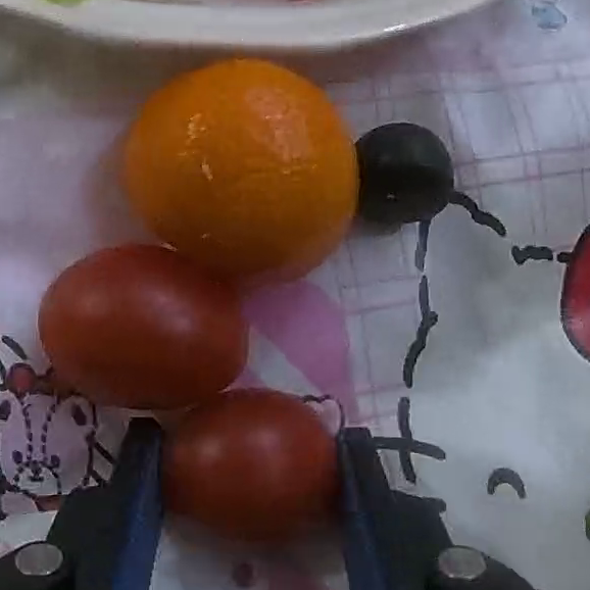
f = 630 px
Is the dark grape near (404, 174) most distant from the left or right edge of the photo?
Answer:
left
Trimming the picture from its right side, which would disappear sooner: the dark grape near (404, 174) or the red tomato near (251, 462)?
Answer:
the dark grape
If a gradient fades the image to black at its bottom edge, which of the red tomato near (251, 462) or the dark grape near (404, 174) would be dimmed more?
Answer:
the red tomato
